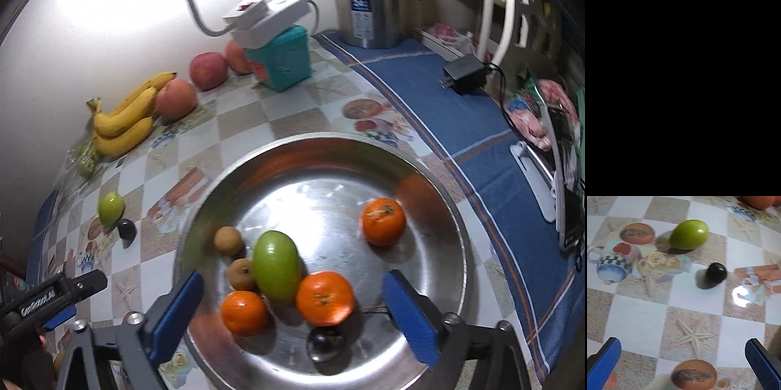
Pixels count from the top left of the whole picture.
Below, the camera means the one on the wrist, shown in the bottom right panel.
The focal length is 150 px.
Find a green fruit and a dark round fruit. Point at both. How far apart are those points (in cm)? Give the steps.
Green fruit: at (689, 234), depth: about 17.0 cm
Dark round fruit: at (716, 274), depth: about 17.0 cm
Offset in the image plane: about 5.8 cm
Depth offset = 17.0 - 17.0 = 0.0 cm
Total distance = sqrt(offset in the image plane^2 + depth offset^2) = sqrt(5.8^2 + 0.0^2) = 5.8 cm
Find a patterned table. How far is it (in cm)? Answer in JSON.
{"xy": [635, 323], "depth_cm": 16.3}
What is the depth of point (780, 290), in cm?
19.9
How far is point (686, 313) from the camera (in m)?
0.174
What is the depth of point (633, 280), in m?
0.177
